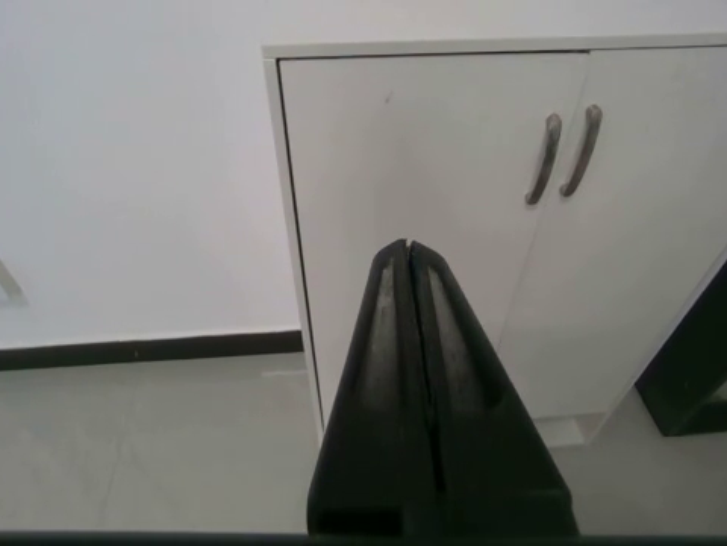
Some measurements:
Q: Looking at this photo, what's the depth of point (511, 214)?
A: 456 mm
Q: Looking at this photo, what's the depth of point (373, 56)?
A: 341 mm
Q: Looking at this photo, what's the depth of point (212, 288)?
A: 861 mm
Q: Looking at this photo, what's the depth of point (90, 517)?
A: 794 mm
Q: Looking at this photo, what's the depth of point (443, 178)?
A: 420 mm
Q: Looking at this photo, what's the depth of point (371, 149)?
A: 392 mm
